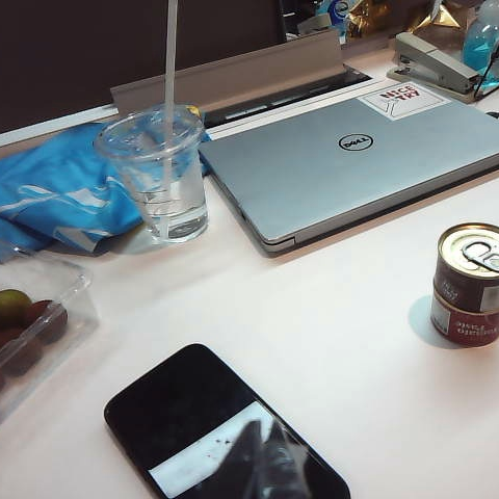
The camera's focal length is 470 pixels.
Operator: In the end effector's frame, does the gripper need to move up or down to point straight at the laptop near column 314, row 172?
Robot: It's down in the gripper's frame.
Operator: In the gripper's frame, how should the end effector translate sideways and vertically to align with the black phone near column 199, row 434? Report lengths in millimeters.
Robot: The gripper should go 63mm left and 169mm down.
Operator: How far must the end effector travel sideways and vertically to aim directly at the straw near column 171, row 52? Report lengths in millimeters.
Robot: Shift 118mm left and 29mm up.
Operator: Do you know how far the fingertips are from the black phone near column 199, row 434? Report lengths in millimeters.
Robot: That's about 229mm.
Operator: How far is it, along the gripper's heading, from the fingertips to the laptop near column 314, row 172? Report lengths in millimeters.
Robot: Close to 424mm.
